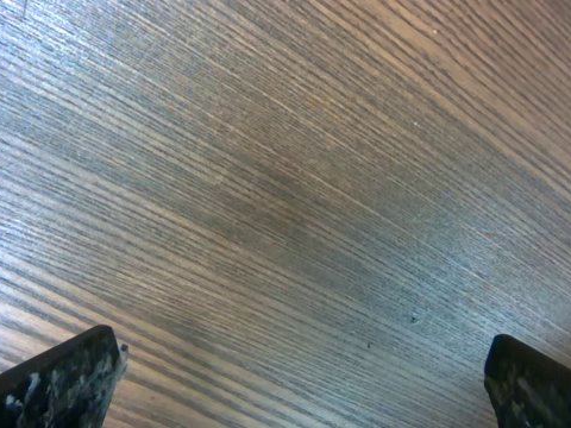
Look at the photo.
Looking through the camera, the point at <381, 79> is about 13.2 cm away.
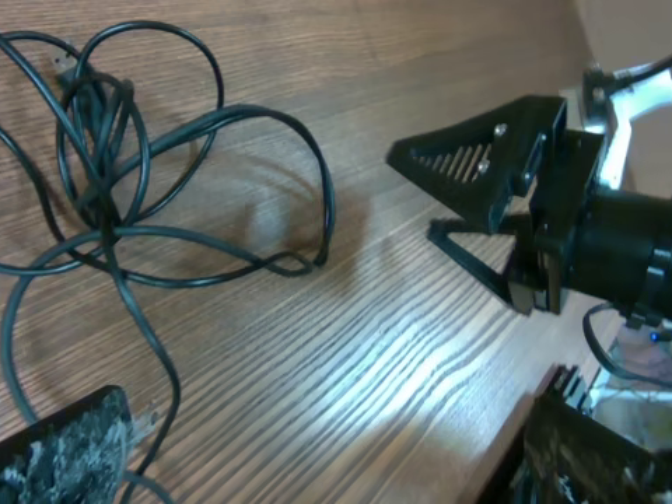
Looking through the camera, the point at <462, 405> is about 37.1 cm away.
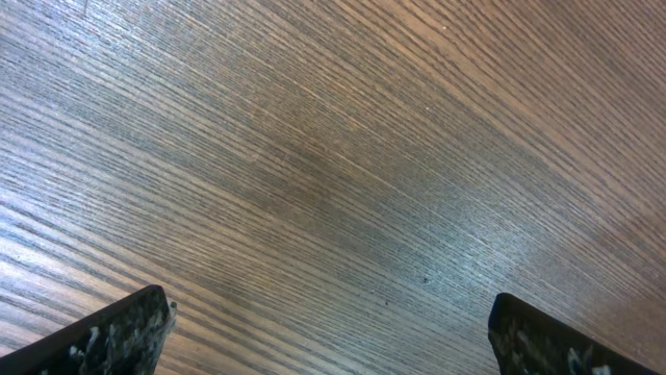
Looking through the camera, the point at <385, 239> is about 14.7 cm away.
